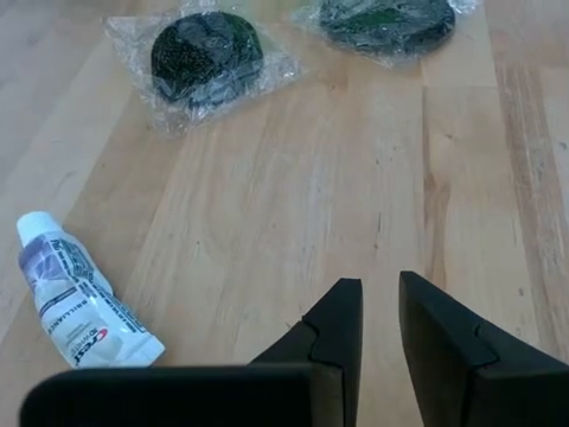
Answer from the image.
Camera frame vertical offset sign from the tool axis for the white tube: Down.
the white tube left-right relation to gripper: Left.
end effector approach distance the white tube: 40 millimeters.
